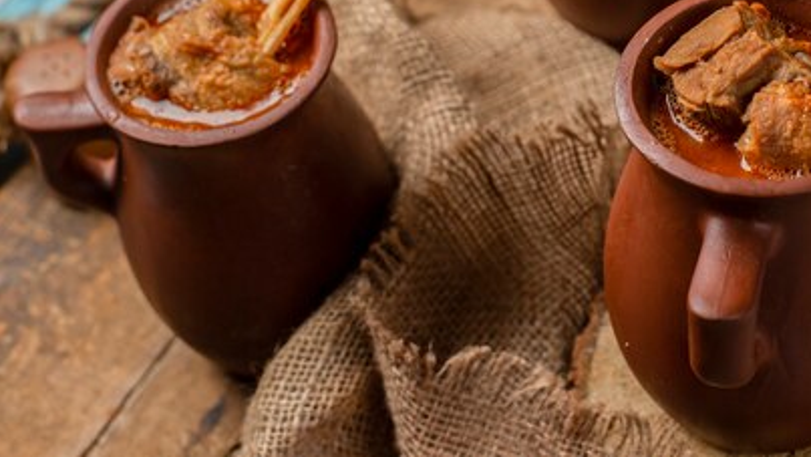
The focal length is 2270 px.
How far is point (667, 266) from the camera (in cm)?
71.5
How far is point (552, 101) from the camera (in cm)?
87.9
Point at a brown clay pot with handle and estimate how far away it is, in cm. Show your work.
Position in the image: (220, 184)
Edge pixels: (91, 35), (320, 300)
Apparent size = √((320 − 91)² + (300 − 35)²) = 350 px
Real size ≈ 12.1 cm
Depth = focal length × real size / apparent size = 2270 × 12.1 / 350 = 78.5 cm
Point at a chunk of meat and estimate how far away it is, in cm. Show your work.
Position in the image: (198, 55)
Edge pixels: (107, 69), (284, 61)
Apparent size = √((284 − 107)² + (69 − 61)²) = 177 px
Real size ≈ 6.0 cm
Depth = focal length × real size / apparent size = 2270 × 6.0 / 177 = 76.9 cm
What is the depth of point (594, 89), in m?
0.875
